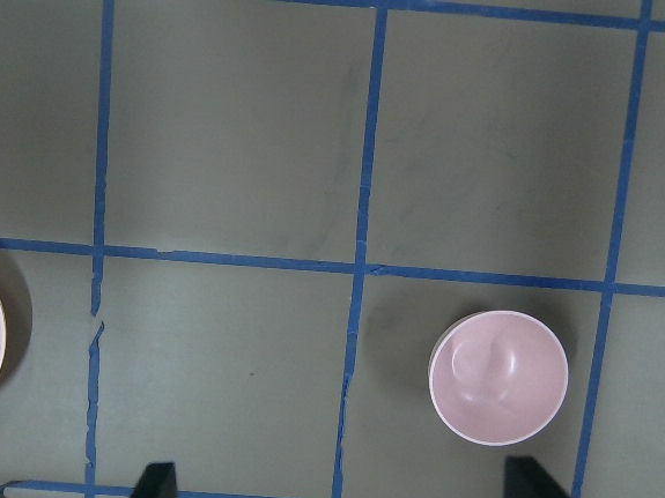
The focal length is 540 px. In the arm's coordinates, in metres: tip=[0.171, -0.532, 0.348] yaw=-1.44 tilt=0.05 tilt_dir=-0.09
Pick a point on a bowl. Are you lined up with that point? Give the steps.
Bowl: pixel (499, 363)
Where the gripper would land: (309, 318)
Offset right in the image ~ 0.179 m
Offset up in the image ~ -0.047 m
Image right, in the arm's axes = (cos(yaw), sin(yaw)) = (cos(-1.44), sin(-1.44)) = (0.130, -0.991)
Image up, in the arm's axes = (-sin(yaw), cos(yaw)) = (0.991, 0.130)
Move = offset right * image right + offset up * image up = 0.179 * (0.130, -0.991) + (-0.047) * (0.991, 0.130) = (-0.023, -0.183) m
New position = tip + move = (0.171, -0.532) + (-0.023, -0.183) = (0.148, -0.715) m
Distance to move = sqrt((-0.023)**2 + (-0.183)**2) = 0.184 m
Lined up (within 0.02 m)? 0.184 >= 0.02, so no
